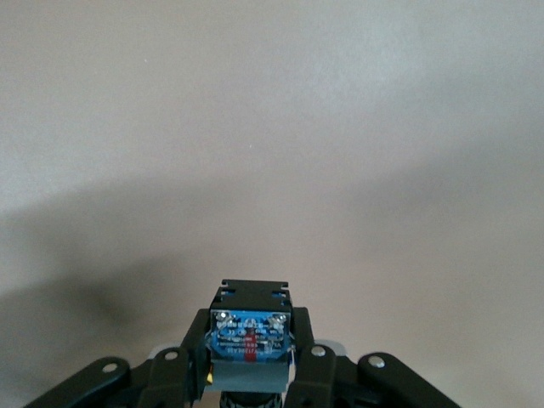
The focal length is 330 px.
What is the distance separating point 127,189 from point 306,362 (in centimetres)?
29.2

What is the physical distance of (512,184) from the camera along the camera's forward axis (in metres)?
0.377

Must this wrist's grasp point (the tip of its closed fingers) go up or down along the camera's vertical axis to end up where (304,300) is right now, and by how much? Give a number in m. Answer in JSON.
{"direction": "down", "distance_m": 0.052}

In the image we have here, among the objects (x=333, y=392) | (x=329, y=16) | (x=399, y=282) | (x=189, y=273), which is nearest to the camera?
(x=333, y=392)

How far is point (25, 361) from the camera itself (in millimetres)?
368

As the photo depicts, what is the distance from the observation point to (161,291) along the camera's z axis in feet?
1.208

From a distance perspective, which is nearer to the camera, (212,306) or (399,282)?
(212,306)

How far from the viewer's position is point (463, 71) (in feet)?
1.129

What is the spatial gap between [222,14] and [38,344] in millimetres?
405

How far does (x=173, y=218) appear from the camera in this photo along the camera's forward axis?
352 mm

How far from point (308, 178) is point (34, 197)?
28.5 cm

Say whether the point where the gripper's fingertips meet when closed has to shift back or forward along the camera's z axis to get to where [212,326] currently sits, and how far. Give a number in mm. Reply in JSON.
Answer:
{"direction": "back", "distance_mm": 30}

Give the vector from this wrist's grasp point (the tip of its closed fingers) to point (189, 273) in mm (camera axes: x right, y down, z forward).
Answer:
(-84, 16, 202)

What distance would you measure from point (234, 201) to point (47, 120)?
0.200 m

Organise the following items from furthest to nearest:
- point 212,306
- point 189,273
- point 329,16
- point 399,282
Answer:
1. point 399,282
2. point 189,273
3. point 329,16
4. point 212,306

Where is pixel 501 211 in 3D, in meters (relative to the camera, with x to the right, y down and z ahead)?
(0.266, 0.007, 0.382)

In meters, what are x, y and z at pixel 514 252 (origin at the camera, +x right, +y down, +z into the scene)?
(0.292, 0.057, 0.395)

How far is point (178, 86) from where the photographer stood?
1.064ft

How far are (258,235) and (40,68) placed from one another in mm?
269

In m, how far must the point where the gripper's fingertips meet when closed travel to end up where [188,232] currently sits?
0.212

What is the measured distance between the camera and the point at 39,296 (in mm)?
355

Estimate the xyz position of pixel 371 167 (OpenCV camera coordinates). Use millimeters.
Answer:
(106, -42, 358)

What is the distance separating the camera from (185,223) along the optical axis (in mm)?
354

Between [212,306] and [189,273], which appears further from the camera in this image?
[189,273]

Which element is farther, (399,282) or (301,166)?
(399,282)

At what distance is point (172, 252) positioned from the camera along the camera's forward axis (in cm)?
36.0

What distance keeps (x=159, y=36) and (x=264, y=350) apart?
30.6 cm
